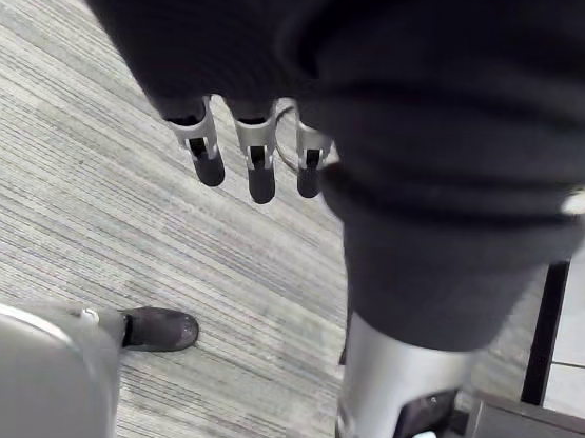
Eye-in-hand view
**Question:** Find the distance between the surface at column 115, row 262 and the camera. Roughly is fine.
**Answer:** 19 inches

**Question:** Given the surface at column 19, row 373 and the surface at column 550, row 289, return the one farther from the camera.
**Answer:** the surface at column 550, row 289

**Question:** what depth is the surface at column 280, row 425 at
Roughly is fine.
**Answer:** 20 inches

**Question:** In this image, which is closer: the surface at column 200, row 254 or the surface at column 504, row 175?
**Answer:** the surface at column 504, row 175

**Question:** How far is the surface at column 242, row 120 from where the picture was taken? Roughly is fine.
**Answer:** 6 inches

